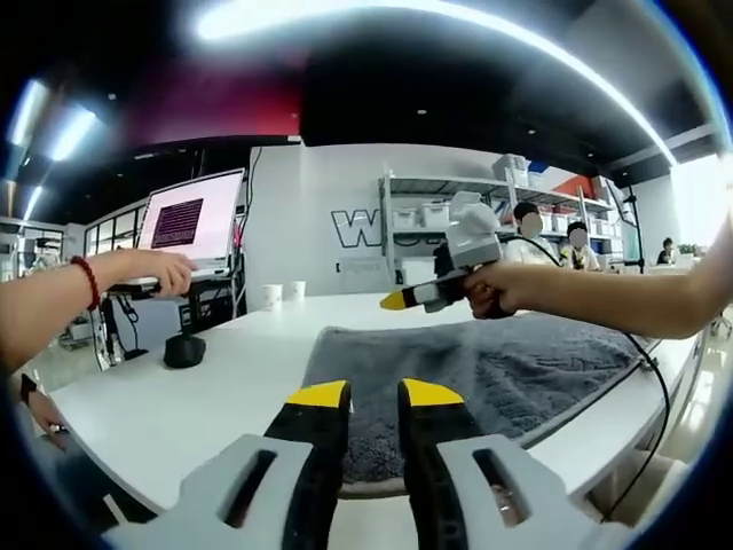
nearer item, pixel (317, 438) vs pixel (180, 174) ... pixel (317, 438)
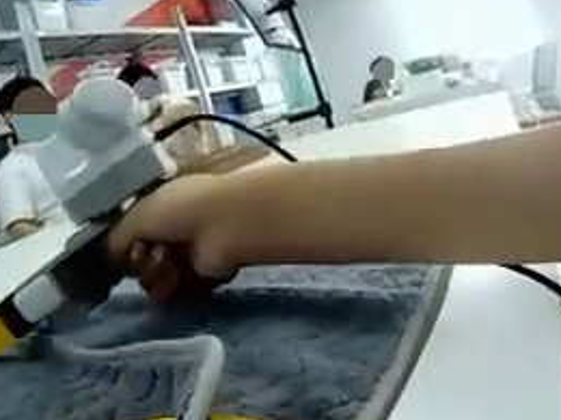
nearer item, pixel (508, 287) vs pixel (160, 22) ... pixel (508, 287)
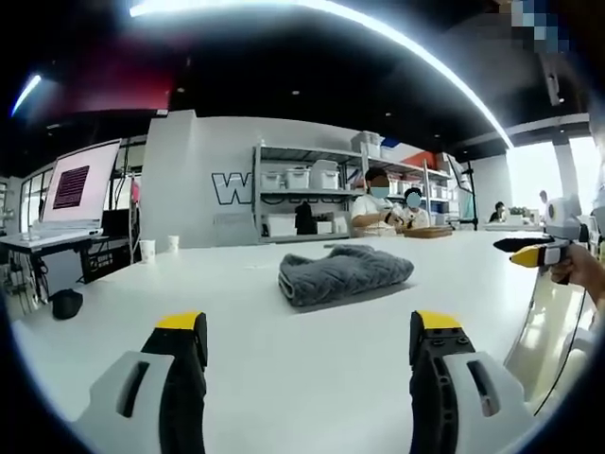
nearer item, pixel (221, 183) vs pixel (141, 212) ... pixel (141, 212)
